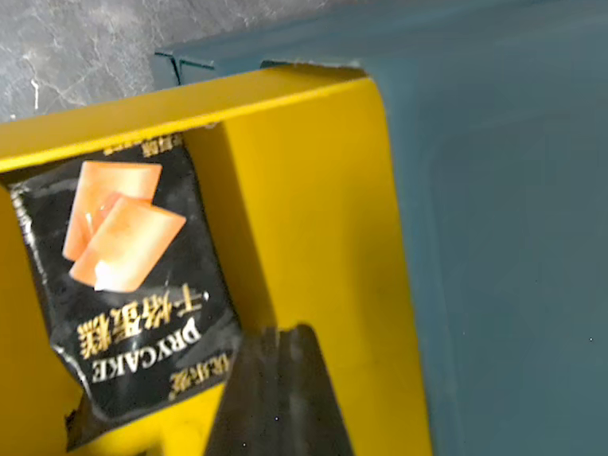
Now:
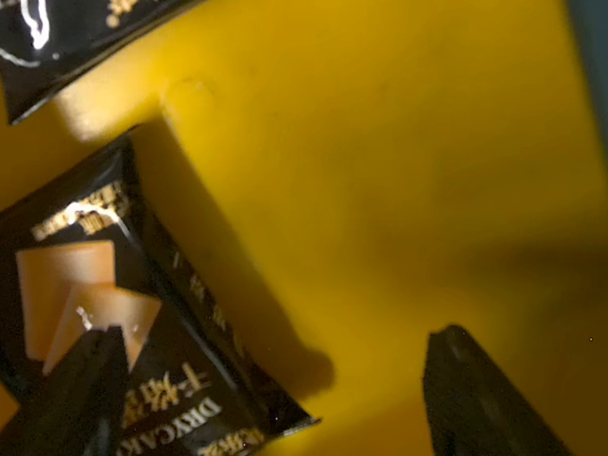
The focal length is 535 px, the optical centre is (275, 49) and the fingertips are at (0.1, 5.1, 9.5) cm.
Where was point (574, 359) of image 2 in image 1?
out of view
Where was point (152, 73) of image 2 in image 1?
[166, 419]
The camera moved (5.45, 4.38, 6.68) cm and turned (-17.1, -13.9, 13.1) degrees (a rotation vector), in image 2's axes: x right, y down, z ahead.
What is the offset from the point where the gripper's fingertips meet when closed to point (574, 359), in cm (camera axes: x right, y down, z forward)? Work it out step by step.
Same point in image 1: out of view, so can't triangulate
Depth by eye ≈ 12.0 cm
Right of the camera ≈ 6.7 cm
Down from the camera ≈ 6.5 cm
From the fingertips = (right, down, depth) − fingertips = (6.7, 6.5, 12.0) − (0.1, 5.1, 9.5) = (6.6, 1.4, 2.5) cm
Is that point where the fingertips would close? no
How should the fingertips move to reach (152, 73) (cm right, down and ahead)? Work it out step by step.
Same point in image 1: (166, 419)
Lens distortion: small
Without the rotation = (166, 419) rotated by (17.1, 13.9, -13.1) degrees = (361, 217)
Disparity in x = 361 − 152 = 209 px
Pixels from centre = 361 − 275 = 86 px
Depth = (focal length × move right − pixels from centre × move ahead) ÷ disparity = (535 × 5.45 − 86 × 6.68) ÷ 209 = (2915.75 − 574.48) ÷ 209 = 2341.27 ÷ 209 = 11.2 cm
Right of the camera = (x − centre x) × depth ÷ focal length = (152 − 275) × 11.2 ÷ 535 = -2.6 cm
Down from the camera = (y − centre y) × depth ÷ focal length = (73 − 49) × 11.2 ÷ 535 = 0.5 cm
From the fingertips = (right, down, depth) − fingertips = (-2.6, 0.5, 11.2) − (0.1, 5.1, 9.5) = (-2.7, -4.6, 1.7) cm
Is that point where the fingertips would close? no
